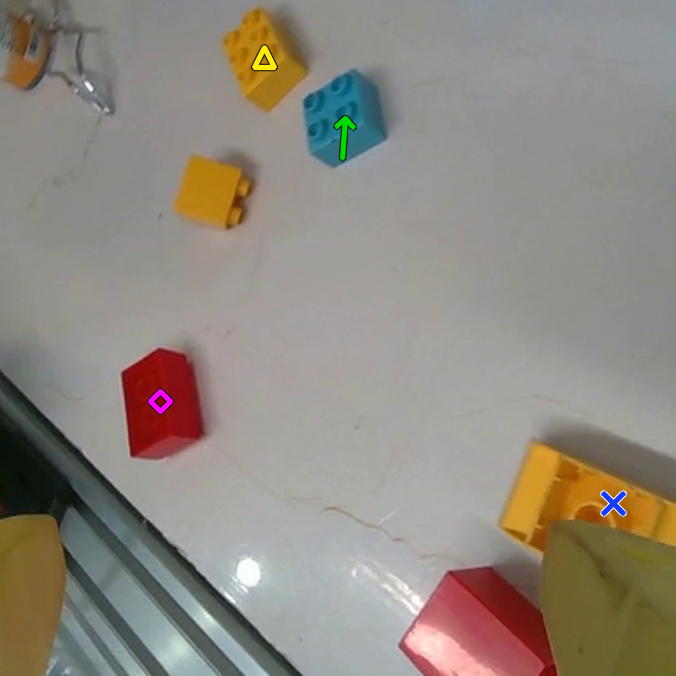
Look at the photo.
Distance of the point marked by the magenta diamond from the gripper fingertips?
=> 25.8 cm
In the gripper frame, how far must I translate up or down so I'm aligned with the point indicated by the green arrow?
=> 0.8 cm up
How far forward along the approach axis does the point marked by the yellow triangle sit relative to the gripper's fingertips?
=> 30.9 cm
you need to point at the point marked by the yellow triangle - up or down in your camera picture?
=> up
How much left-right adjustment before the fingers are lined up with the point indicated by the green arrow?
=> 1.9 cm right
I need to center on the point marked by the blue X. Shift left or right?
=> right
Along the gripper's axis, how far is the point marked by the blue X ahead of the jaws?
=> 8.8 cm
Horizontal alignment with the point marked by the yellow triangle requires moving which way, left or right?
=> left
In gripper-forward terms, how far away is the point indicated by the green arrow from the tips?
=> 24.4 cm
